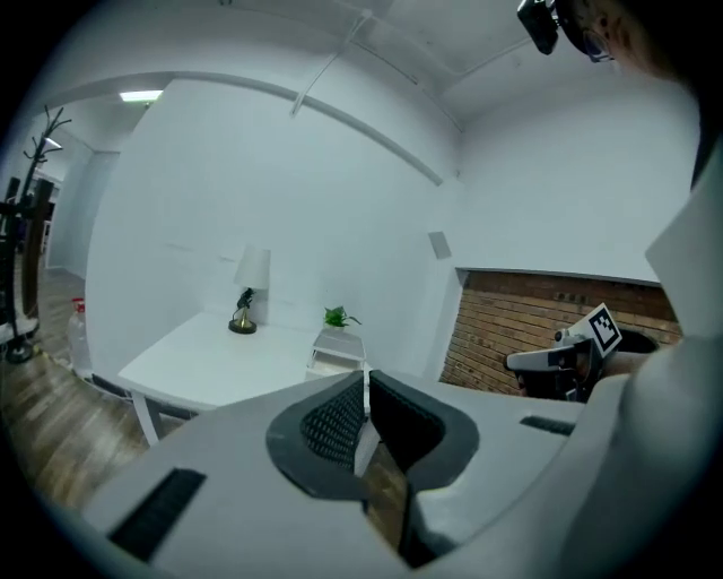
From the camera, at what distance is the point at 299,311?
927 mm

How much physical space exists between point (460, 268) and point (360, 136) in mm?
1250

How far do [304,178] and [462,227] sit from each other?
1253 mm

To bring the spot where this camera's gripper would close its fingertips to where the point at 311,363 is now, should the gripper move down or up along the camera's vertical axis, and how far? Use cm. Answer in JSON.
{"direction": "down", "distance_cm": 18.6}

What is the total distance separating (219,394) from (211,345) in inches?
10.39

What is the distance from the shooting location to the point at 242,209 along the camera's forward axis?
0.729 meters

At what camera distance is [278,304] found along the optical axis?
870mm

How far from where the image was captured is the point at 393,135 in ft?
3.290

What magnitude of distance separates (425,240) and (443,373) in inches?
44.84

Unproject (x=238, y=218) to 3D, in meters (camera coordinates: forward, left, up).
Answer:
(0.729, 0.635, 0.359)

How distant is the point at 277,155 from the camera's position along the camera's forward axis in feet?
2.485

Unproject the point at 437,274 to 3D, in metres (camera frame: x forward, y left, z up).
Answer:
(1.351, -0.626, 0.119)

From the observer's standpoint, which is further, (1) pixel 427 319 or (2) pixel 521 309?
(1) pixel 427 319

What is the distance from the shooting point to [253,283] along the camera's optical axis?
2.101 feet

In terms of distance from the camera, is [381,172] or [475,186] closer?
[381,172]

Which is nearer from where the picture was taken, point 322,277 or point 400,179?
point 322,277

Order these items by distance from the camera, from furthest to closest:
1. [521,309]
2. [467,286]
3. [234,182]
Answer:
1. [467,286]
2. [521,309]
3. [234,182]

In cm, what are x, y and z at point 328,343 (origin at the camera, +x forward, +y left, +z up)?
(64.4, 13.5, -21.5)

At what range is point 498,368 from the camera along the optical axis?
36.30 inches

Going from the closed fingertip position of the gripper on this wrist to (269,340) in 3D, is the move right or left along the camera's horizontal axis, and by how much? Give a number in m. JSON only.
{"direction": "left", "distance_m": 0.417}

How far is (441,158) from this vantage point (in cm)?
124.2

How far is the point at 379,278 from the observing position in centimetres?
113.5

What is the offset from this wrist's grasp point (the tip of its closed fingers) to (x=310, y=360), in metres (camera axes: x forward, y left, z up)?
(0.408, 0.179, -0.180)

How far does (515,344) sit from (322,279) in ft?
4.292

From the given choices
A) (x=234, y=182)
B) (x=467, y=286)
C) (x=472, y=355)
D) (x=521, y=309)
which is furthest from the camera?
(x=467, y=286)

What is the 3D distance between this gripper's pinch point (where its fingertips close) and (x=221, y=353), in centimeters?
61.8

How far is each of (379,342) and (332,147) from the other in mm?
1347
